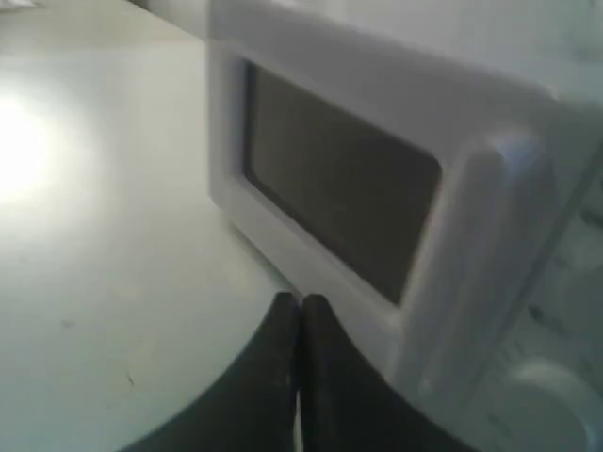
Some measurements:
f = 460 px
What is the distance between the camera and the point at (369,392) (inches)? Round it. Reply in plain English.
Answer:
Seen from the camera, the point at (369,392) lies at a depth of 3 in.
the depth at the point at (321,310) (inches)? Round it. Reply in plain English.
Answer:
In this image, the depth of the point at (321,310) is roughly 4 in.
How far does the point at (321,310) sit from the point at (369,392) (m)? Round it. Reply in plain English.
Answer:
The vector from the point at (369,392) to the point at (321,310) has a length of 0.03 m.
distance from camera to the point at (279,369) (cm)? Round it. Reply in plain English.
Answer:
Seen from the camera, the point at (279,369) lies at a depth of 8 cm.
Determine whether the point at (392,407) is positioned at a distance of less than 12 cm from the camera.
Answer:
Yes
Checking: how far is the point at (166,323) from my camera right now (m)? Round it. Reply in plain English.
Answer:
The camera sees the point at (166,323) at a depth of 0.37 m.
